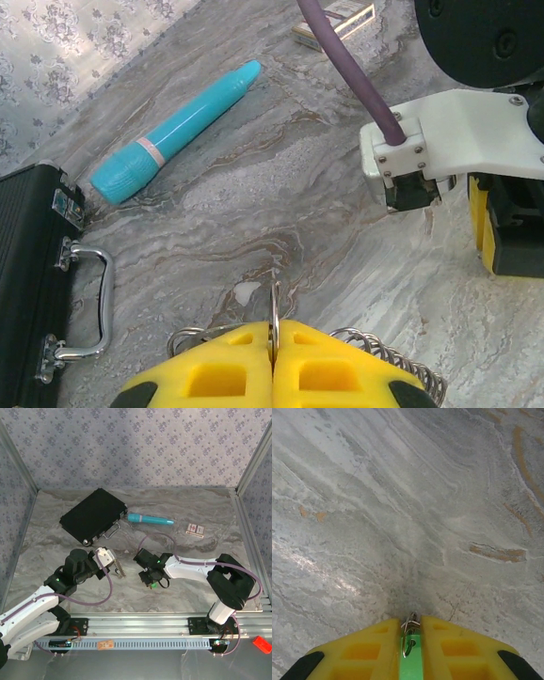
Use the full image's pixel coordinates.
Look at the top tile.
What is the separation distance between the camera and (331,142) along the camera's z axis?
0.356 metres

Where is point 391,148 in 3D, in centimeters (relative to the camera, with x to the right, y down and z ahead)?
(5.2, -2.4, 16.0)

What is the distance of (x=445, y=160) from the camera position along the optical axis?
0.155 meters

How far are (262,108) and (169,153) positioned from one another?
0.115 metres

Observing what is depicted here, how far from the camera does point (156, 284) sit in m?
0.311

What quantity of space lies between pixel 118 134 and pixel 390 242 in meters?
0.366

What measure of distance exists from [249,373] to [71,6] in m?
0.612

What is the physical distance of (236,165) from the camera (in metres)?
0.373

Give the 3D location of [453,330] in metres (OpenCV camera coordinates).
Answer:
(0.112, 0.078, 0.228)

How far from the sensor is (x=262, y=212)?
32.7 cm

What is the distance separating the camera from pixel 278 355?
0.073m

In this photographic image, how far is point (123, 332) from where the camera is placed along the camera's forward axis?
0.291 metres

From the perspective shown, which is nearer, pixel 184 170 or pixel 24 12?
pixel 184 170

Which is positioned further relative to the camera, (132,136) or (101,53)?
(101,53)

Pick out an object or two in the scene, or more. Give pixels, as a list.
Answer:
- keyring (273,309)

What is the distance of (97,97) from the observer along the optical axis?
21.60 inches

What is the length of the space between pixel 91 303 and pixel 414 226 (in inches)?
10.89

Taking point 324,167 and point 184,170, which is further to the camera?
point 184,170
